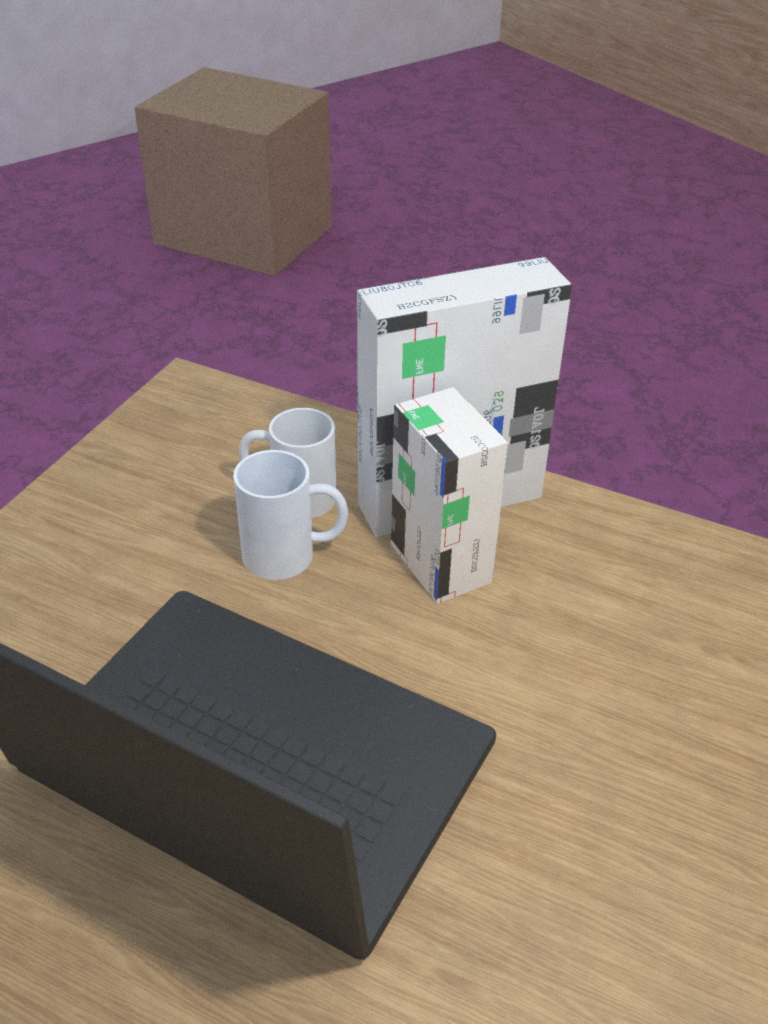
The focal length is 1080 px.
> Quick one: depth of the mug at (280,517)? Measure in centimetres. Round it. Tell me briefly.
Depth: 103 centimetres.
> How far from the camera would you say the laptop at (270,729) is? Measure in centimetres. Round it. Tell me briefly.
It's about 93 centimetres away.
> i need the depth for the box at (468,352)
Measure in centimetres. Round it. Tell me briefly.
102 centimetres, roughly.
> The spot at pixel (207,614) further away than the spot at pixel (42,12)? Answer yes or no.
No
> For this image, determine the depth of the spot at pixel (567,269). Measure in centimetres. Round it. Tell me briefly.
It's about 336 centimetres away.
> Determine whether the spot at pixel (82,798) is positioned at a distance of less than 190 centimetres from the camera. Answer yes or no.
Yes
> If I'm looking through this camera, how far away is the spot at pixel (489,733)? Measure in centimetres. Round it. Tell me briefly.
Estimated at 93 centimetres.
